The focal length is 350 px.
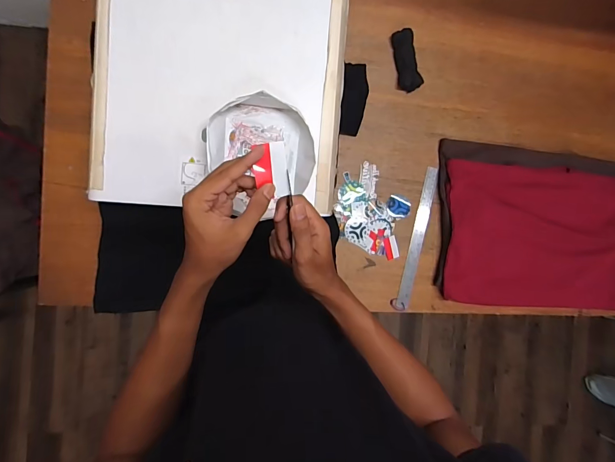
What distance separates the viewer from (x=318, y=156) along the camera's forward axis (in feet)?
1.984

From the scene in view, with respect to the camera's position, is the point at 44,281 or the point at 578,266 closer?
the point at 44,281

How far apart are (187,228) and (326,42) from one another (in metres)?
0.420

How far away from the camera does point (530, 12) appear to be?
2.684 ft

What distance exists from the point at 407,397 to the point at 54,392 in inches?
63.28

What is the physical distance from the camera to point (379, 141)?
0.784 meters

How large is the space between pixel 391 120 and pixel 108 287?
692 millimetres

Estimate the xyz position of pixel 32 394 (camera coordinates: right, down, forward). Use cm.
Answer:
(-113.4, 67.2, 143.2)

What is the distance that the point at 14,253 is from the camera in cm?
85.3

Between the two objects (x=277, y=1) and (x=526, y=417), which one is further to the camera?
(x=526, y=417)

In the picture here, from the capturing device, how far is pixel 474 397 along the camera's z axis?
171.9 cm

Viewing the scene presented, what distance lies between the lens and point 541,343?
1.739m

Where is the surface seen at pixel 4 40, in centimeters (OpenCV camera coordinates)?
(-128.1, -80.2, 146.7)

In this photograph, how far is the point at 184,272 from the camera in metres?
0.385

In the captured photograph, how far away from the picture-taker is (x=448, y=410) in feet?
1.440

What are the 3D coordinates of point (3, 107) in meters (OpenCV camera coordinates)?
(-1.260, -0.513, 1.440)

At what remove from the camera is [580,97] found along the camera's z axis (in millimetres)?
838

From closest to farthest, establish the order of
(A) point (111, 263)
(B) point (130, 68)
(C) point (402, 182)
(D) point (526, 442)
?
1. (B) point (130, 68)
2. (A) point (111, 263)
3. (C) point (402, 182)
4. (D) point (526, 442)

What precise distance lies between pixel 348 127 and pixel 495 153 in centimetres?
35.9

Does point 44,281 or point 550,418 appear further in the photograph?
point 550,418

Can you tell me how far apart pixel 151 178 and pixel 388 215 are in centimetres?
49.3

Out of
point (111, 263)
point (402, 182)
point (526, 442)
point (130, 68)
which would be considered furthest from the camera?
point (526, 442)

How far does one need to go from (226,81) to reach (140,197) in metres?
0.237
